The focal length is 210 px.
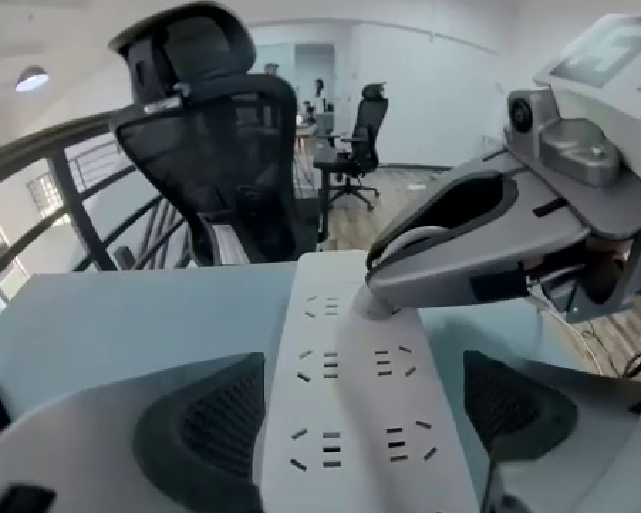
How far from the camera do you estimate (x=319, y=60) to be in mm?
2996

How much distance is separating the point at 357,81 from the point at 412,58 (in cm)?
89.4

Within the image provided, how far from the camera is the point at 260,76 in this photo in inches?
13.51

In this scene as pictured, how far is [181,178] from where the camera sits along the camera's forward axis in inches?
22.36

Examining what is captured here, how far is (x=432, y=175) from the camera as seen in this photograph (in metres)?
2.82

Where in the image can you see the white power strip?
[344,502]

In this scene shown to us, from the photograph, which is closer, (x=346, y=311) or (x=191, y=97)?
(x=346, y=311)

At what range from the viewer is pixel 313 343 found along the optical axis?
0.402ft

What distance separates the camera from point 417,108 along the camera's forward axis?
259.8 centimetres

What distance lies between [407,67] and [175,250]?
3679mm

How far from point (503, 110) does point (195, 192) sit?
439.0 centimetres

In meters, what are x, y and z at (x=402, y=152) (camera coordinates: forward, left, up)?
(3.039, -1.273, 1.691)

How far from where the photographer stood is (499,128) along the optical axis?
8.150ft

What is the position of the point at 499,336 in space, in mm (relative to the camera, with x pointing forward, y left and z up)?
(131, -143, -69)

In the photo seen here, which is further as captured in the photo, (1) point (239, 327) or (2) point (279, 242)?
(2) point (279, 242)

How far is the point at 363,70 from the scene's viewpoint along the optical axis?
2.40m

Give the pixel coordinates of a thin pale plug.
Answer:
(373, 297)

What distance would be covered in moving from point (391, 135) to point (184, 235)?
9.948ft

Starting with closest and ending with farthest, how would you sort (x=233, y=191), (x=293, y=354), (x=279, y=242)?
1. (x=293, y=354)
2. (x=233, y=191)
3. (x=279, y=242)
